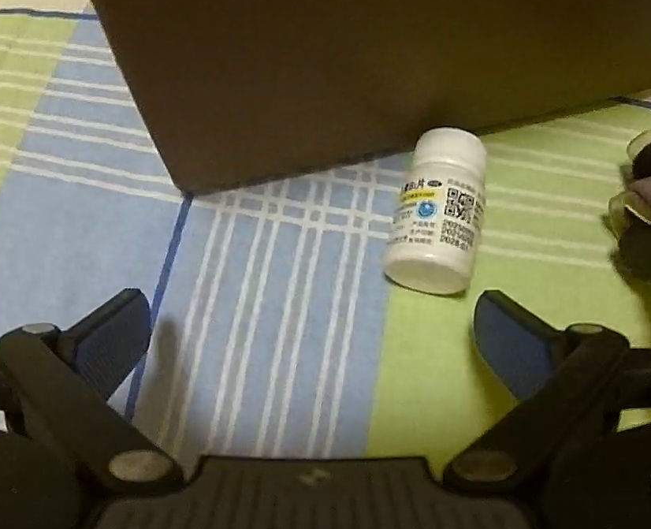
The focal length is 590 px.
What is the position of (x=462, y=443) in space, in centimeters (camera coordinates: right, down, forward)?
(4.2, 5.7, 17.4)

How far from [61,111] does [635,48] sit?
21.9 centimetres

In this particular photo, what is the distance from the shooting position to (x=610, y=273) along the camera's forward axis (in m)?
0.193

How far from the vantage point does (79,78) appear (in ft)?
0.710

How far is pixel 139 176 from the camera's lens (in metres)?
0.202

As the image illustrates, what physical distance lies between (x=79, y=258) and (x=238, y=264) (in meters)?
0.056

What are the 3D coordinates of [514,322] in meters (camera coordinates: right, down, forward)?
(0.041, 0.014, 0.123)

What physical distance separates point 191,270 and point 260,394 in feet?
0.155

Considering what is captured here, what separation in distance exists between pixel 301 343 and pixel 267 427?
0.029 meters

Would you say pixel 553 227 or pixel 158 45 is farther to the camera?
pixel 553 227

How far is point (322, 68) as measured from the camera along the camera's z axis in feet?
0.482

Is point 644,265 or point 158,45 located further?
point 644,265

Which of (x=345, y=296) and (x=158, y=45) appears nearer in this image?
(x=158, y=45)

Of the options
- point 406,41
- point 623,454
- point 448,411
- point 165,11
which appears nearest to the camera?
point 623,454

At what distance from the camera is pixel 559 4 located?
5.60 inches

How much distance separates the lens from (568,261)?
0.194 meters

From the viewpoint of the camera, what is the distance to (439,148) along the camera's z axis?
0.594 ft

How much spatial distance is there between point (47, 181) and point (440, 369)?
154 millimetres

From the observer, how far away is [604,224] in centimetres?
19.9

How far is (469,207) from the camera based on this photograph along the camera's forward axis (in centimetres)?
17.4

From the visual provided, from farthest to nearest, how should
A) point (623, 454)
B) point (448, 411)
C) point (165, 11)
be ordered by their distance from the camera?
point (448, 411) > point (165, 11) > point (623, 454)

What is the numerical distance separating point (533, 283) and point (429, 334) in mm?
40

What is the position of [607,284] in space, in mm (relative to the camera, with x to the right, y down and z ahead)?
(99, 10, 191)
